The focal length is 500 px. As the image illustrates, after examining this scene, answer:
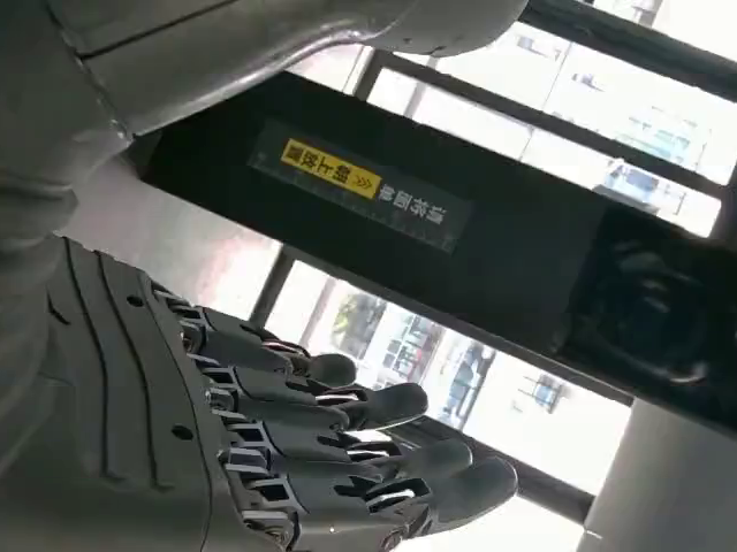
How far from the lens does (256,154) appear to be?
17.92 inches

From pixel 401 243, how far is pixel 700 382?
0.883 feet

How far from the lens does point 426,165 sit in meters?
0.431

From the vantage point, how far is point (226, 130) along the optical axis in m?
0.460

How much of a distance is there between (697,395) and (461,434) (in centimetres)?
195.1

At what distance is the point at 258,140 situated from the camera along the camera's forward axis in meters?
0.455

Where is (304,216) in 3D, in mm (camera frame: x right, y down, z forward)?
(-55, -52, 446)

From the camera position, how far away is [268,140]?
454mm

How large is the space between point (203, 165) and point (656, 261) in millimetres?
402

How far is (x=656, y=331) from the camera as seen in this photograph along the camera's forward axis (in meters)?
0.389

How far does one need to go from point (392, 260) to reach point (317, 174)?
4.02 inches

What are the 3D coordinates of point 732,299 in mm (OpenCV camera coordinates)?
(294, 19, 379)

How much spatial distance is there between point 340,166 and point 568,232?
0.671 ft

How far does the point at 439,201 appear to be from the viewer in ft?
1.402

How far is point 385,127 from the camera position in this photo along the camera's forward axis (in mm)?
438

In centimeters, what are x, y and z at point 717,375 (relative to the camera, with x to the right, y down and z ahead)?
(28.1, 8.0, 37.7)

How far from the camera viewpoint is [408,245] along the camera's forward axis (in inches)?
16.92

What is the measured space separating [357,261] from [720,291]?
30.0 centimetres
